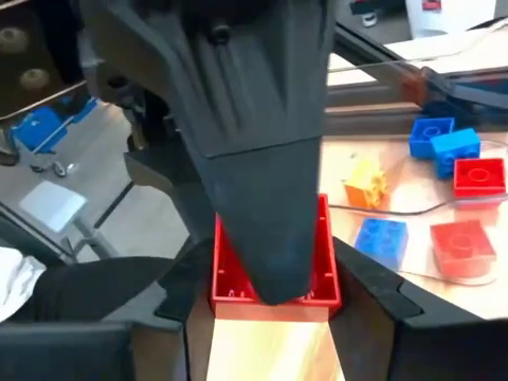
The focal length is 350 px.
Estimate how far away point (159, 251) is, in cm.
164.2
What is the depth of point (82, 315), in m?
0.639
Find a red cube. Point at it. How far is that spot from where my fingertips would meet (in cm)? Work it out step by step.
Where the fingertips would meet: at (269, 251), depth ≈ 10.9 cm
Red cube: at (461, 245), depth ≈ 23.2 cm
Forward = object depth − fingertip depth = 23.2 − 10.9 = 12.3 cm
Right of the fingertips ≈ 14.3 cm
Down from the fingertips ≈ 1.7 cm
Distance = √(forward² + right² + down²) = √(12.3² + 14.3² + 1.7²) = 18.9 cm
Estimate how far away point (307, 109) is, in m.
0.081
